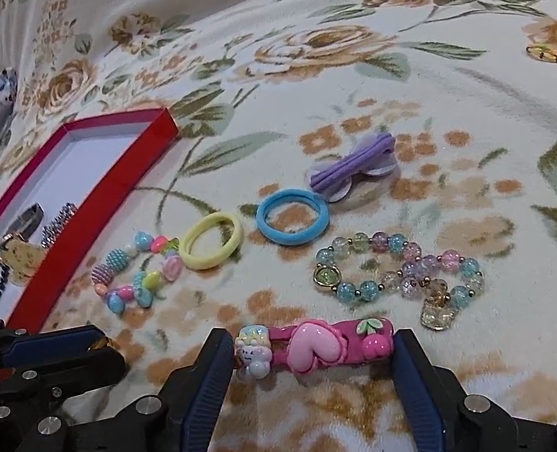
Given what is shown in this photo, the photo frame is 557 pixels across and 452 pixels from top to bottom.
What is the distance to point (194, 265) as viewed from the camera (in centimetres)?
18.2

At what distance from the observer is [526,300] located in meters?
0.108

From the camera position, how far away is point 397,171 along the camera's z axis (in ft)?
0.591

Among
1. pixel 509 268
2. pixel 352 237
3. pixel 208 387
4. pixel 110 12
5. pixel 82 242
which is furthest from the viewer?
pixel 110 12

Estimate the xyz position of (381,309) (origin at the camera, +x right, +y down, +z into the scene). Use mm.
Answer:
(40, 33, 132)

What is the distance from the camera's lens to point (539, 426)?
0.058m

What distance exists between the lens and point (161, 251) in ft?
0.670

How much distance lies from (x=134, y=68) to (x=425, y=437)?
2.013 feet

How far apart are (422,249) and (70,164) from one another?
38.6 cm

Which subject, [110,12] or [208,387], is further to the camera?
[110,12]

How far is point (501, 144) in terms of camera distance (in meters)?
0.165

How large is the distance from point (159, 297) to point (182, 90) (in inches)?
10.96

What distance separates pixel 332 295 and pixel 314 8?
1.291ft

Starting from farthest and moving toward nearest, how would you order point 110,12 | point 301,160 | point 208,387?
point 110,12 > point 301,160 > point 208,387

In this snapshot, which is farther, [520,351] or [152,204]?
[152,204]

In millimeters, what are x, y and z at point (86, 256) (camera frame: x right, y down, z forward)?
(-144, 21, 237)

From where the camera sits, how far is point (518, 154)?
157 millimetres

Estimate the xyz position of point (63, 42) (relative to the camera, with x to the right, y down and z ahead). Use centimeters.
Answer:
(-43.9, -37.1, 55.0)

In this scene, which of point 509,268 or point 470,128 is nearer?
point 509,268

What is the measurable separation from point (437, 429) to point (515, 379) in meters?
0.050

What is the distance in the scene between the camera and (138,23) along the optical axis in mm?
526

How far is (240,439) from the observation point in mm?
112

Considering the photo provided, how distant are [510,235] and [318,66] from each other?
221mm
